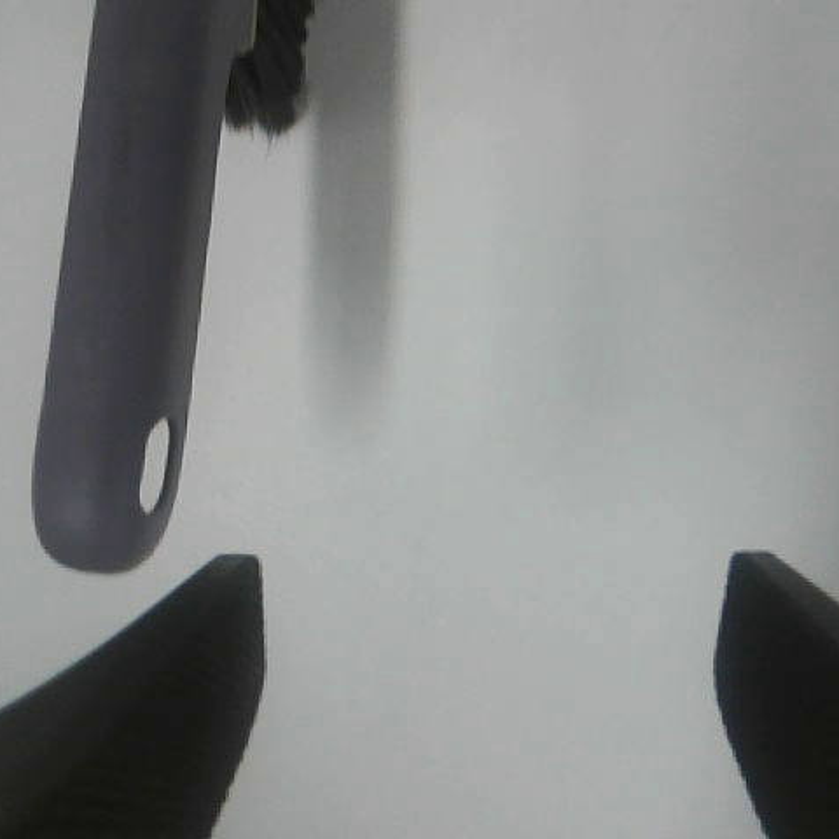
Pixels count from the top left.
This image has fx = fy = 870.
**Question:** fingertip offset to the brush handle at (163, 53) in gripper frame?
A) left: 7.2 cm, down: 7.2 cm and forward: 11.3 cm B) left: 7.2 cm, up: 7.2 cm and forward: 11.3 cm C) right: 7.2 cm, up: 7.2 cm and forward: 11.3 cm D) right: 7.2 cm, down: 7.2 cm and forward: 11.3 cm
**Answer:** B

